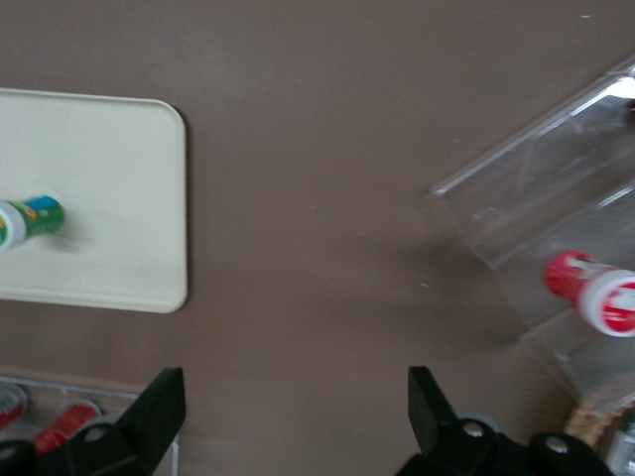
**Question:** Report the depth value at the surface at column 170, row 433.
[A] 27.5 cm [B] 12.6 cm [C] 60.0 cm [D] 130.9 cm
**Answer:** [B]

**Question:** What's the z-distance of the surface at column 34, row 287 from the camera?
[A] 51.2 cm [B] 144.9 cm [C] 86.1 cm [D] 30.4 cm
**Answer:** [A]

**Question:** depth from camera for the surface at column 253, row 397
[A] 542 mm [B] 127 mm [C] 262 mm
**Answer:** [A]

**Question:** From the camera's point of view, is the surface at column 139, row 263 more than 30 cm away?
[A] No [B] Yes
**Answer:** [B]

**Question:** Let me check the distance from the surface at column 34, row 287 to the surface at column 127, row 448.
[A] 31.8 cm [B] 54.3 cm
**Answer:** [B]

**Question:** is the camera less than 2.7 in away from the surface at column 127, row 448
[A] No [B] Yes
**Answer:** [A]

